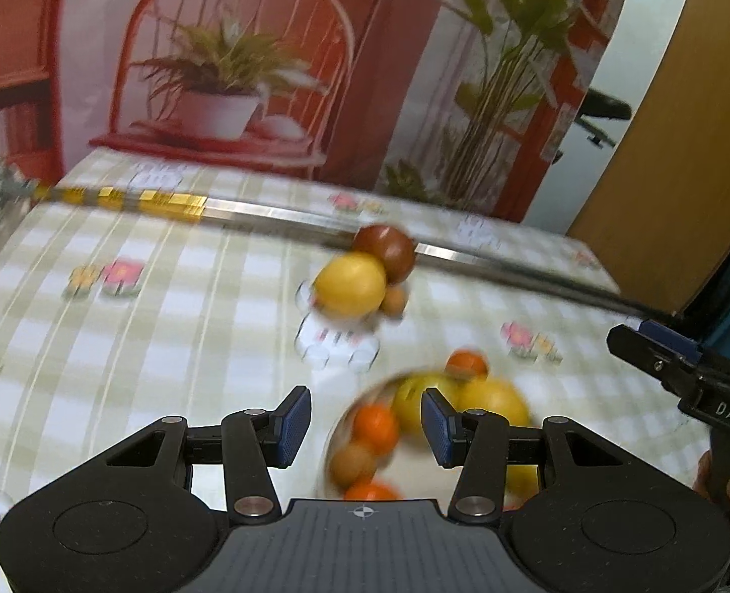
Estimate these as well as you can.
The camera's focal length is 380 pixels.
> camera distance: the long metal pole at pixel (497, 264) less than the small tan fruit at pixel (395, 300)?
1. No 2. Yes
1
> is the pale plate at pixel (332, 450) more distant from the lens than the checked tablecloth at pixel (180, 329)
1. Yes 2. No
2
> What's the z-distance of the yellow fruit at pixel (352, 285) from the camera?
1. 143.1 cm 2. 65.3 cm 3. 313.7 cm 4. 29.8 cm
4
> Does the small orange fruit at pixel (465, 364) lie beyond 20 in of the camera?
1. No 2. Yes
1
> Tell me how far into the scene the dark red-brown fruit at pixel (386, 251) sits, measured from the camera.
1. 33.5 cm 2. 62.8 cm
1
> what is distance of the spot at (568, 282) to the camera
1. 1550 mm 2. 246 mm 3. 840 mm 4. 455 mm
4
